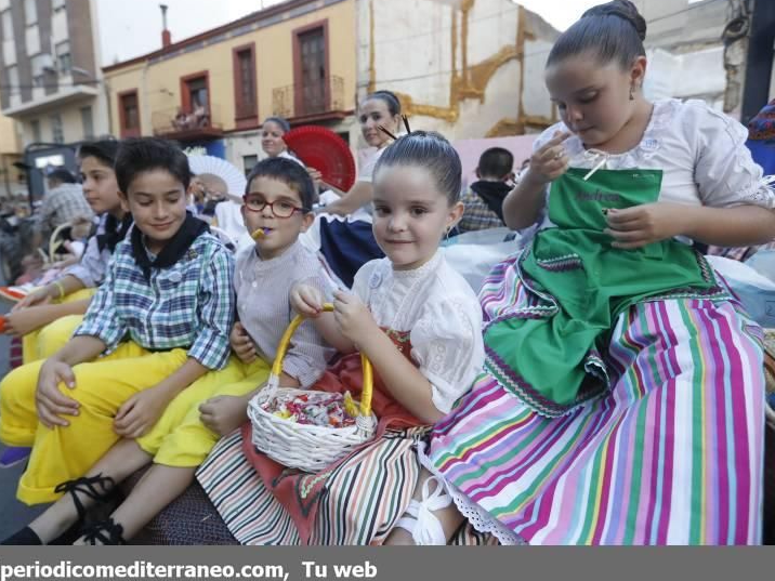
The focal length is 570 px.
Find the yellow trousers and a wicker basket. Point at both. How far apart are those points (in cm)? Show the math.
Yellow trousers: pixel (81, 428), depth: about 107.1 cm
Wicker basket: pixel (306, 436), depth: about 80.3 cm
Difference across the image: about 44.2 cm
Depth difference = 107.1 - 80.3 = 26.8 cm
Distance = sqrt(difference across the image^2 + depth difference^2) = sqrt(44.2^2 + 26.8^2) = 51.7 cm
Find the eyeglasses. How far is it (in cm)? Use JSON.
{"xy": [274, 206], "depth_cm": 110.4}
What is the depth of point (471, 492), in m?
0.756
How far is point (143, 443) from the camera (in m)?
1.092
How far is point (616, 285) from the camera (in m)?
0.921
